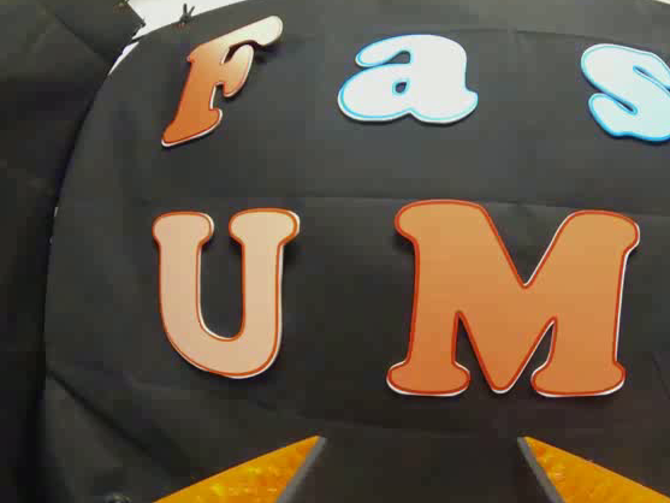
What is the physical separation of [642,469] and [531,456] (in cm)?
64.8

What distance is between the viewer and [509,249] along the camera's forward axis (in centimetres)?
52.4

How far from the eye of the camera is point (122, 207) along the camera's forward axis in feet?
2.452

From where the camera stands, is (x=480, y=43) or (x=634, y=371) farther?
(x=480, y=43)

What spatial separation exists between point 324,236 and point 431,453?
444 mm

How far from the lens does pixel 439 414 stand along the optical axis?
54.3 cm

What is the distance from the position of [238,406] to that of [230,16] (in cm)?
97.8

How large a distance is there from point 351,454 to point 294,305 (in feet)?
1.009

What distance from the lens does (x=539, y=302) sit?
49.5 cm

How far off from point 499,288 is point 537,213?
145mm

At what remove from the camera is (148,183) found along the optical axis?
732 millimetres

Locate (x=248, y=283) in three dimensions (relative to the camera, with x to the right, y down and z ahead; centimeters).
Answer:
(-14.7, 5.8, 63.3)

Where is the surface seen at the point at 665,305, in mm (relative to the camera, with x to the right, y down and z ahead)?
(506, 89, 428)

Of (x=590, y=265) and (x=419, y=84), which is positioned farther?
(x=419, y=84)

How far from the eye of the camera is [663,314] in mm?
429

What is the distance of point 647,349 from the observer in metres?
0.441

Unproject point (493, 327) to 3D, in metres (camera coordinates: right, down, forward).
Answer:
(0.227, 0.126, 0.512)

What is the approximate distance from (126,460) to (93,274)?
1.557 feet

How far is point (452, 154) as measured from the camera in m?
0.571

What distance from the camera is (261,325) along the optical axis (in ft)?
2.043
